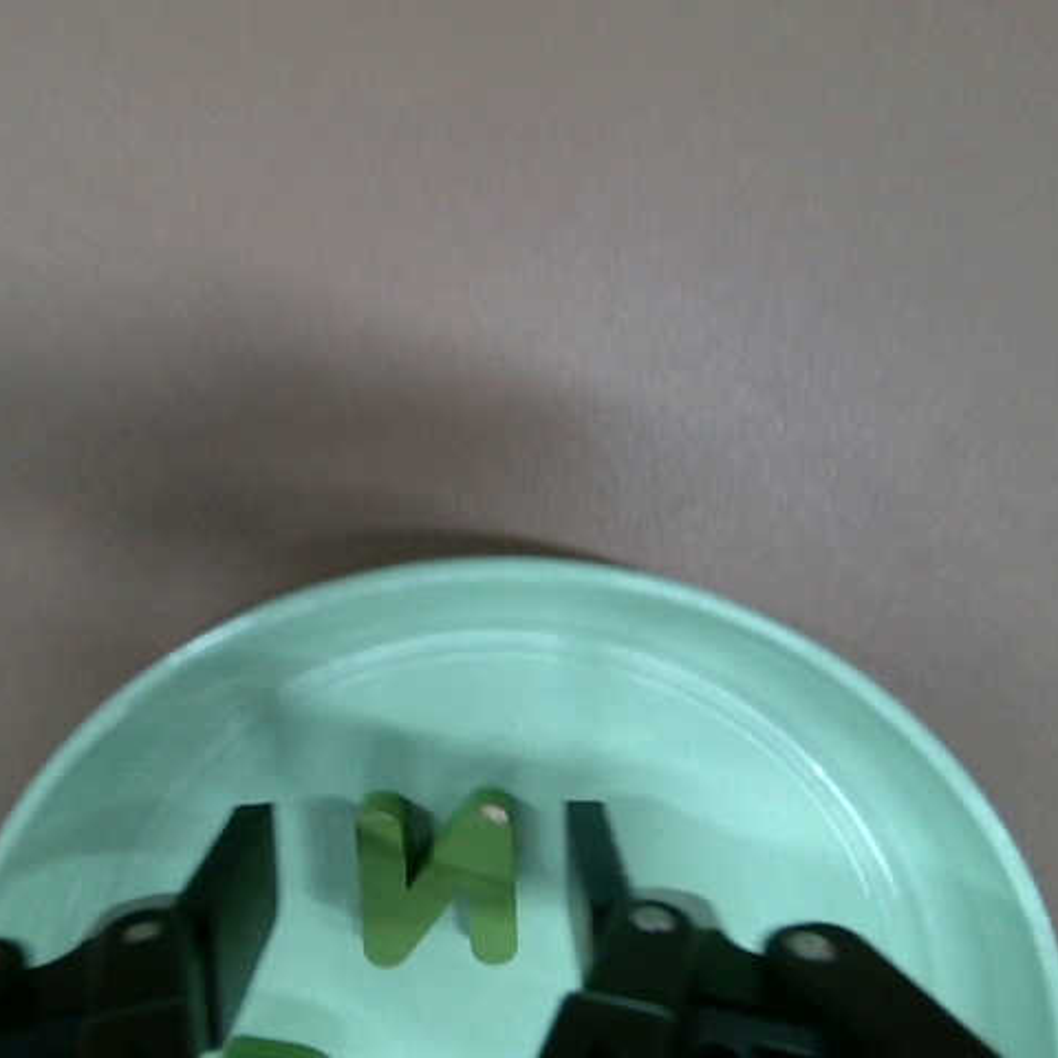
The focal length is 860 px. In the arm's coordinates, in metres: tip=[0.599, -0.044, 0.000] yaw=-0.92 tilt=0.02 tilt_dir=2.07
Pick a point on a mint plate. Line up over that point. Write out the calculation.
Mint plate: at (823, 728)
Where the gripper would land: (418, 843)
Offset right in the image ≈ 0.074 m
Offset up in the image ≈ 0.025 m
Image right, in the arm's axes = (cos(yaw), sin(yaw)) = (cos(-0.92), sin(-0.92)) = (0.606, -0.796)
Image up, in the arm's axes = (-sin(yaw), cos(yaw)) = (0.796, 0.606)
Move = offset right · image right + offset up · image up = 0.074 · (0.606, -0.796) + 0.025 · (0.796, 0.606) = (0.065, -0.044) m
Goal = tip + move = (0.599, -0.044) + (0.065, -0.044) = (0.664, -0.088) m
Length of the move = √(0.065² + (-0.044)²) = 0.078 m
Already lined up (within 0.02 m)? 0.078 ≥ 0.02, so no
